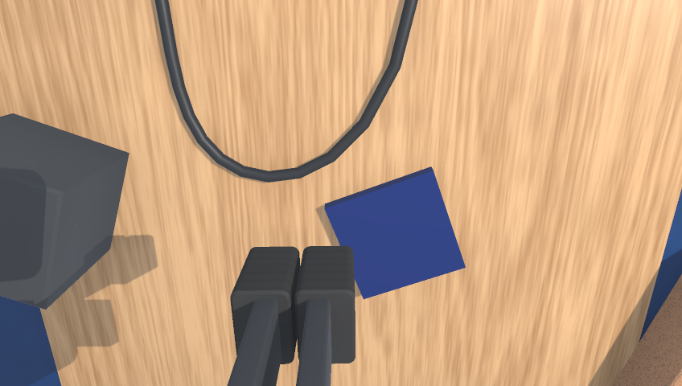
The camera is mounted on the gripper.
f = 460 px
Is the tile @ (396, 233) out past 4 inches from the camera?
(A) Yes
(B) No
A
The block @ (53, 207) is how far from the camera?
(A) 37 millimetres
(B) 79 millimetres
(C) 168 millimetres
C
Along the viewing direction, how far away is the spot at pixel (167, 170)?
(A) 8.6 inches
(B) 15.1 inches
A
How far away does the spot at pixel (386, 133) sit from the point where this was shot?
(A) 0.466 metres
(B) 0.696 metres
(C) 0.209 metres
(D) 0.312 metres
C
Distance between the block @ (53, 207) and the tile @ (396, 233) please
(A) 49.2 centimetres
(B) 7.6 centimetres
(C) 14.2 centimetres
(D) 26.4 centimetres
C
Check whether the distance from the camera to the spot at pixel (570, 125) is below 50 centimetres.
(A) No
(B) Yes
B
